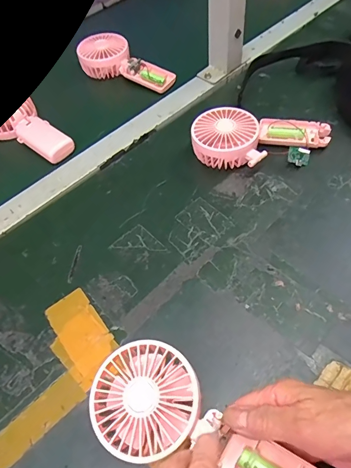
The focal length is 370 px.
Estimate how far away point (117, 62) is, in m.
0.595
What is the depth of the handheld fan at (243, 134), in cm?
49.5
